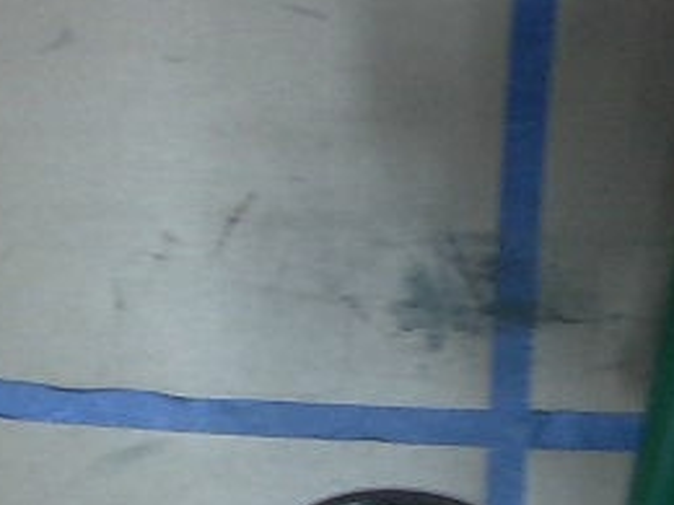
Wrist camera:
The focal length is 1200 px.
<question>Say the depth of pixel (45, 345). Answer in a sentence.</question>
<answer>It's roughly 12.3 inches from the lens.</answer>
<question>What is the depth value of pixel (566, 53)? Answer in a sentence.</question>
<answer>I'd say 11.0 inches.</answer>
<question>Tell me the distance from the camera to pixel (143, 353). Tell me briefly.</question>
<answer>About 12.2 inches.</answer>
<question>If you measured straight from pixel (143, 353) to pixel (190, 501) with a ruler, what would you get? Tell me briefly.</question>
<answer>Close to 1.7 inches.</answer>
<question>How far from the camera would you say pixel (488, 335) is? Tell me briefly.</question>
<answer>About 11.8 inches.</answer>
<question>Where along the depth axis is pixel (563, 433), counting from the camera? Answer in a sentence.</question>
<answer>It's roughly 11.9 inches from the lens.</answer>
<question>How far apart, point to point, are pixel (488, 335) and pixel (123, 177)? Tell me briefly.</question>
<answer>Best guess: 3.9 inches.</answer>
